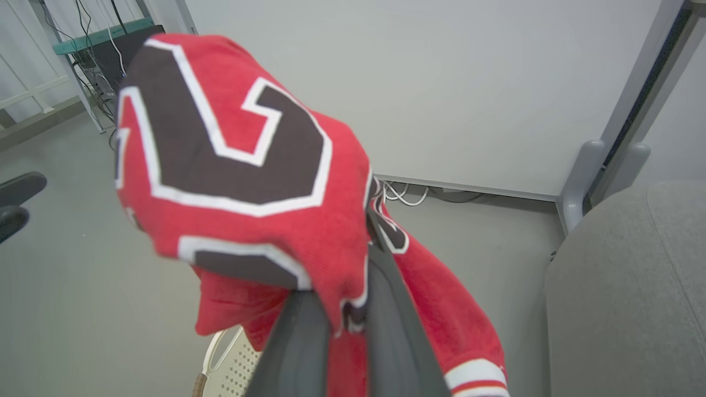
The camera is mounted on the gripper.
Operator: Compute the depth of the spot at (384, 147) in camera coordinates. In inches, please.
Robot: 29.3 inches.
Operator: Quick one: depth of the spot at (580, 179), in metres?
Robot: 0.601 metres.
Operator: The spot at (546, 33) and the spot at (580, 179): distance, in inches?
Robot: 13.4 inches.
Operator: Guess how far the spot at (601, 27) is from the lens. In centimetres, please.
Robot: 42.3 centimetres.
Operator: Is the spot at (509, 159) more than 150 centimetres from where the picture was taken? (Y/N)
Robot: N.
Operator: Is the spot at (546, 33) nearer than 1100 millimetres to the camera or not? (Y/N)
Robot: Y.
